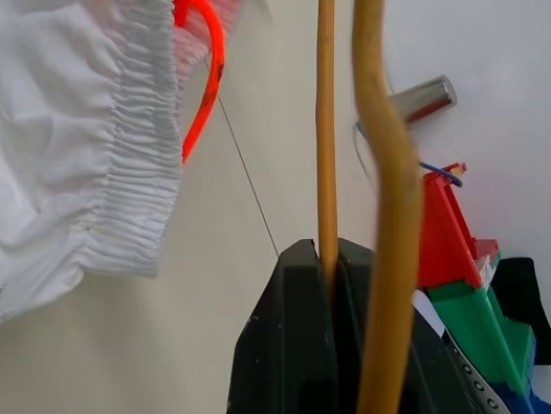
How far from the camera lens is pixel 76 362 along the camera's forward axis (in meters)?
0.169

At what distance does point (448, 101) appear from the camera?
54.7cm

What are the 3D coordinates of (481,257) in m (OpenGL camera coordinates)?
(0.234, -0.058, -0.465)

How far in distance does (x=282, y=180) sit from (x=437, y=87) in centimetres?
33.2

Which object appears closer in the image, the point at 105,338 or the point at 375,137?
the point at 375,137

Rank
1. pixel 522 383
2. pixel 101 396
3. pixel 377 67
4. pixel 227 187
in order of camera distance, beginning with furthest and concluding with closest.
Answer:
pixel 522 383, pixel 227 187, pixel 101 396, pixel 377 67

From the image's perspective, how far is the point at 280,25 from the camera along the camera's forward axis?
41.8cm

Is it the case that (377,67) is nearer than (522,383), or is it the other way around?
(377,67)

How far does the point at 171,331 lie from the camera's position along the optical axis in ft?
0.692

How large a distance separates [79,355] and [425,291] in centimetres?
38.5

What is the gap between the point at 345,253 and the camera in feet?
0.253

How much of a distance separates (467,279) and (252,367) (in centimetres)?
40.9

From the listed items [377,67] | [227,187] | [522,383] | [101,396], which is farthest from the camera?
[522,383]

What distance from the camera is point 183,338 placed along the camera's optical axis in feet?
0.711

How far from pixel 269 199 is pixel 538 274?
1.400 feet

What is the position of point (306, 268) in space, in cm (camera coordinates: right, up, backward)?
(0.6, -1.1, -7.3)

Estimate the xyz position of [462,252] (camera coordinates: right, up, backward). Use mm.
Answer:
(189, -46, -414)

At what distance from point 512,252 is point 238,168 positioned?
439mm

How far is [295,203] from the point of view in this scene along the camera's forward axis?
0.342 m

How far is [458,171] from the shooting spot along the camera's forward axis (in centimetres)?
47.9

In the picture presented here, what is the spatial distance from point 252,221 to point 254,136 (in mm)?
74

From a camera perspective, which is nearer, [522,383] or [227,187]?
[227,187]

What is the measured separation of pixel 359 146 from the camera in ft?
1.596
